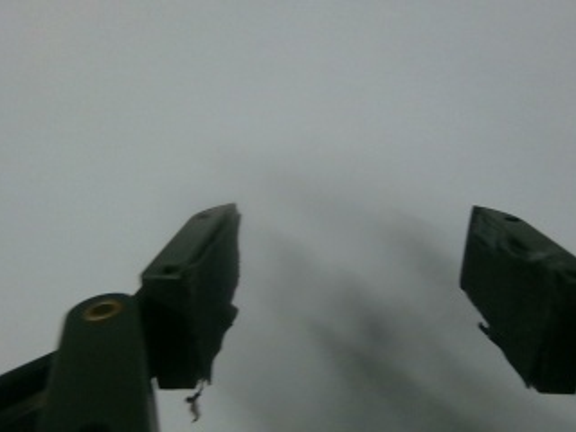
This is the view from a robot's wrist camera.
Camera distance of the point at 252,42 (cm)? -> 23.1 centimetres
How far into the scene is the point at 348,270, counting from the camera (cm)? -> 15.2 centimetres
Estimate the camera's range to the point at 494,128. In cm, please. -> 17.5 centimetres
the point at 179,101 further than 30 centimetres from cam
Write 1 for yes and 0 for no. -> 0
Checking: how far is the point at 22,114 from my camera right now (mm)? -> 227 millimetres
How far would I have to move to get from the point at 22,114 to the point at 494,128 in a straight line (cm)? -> 25.0 centimetres
